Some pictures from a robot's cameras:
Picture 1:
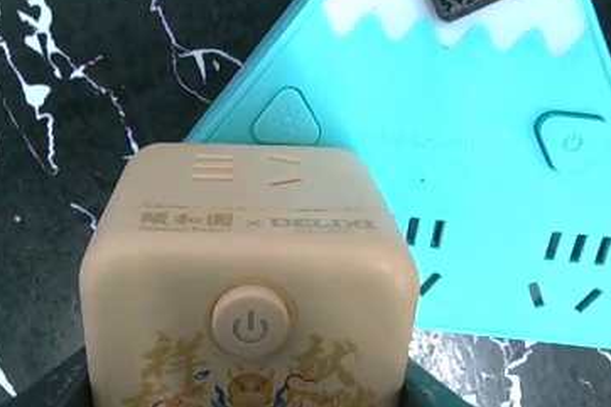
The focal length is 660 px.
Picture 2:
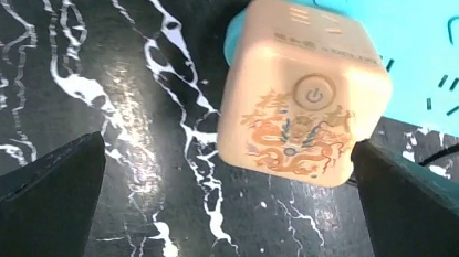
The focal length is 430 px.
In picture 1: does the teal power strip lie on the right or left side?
right
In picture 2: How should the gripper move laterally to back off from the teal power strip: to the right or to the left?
left
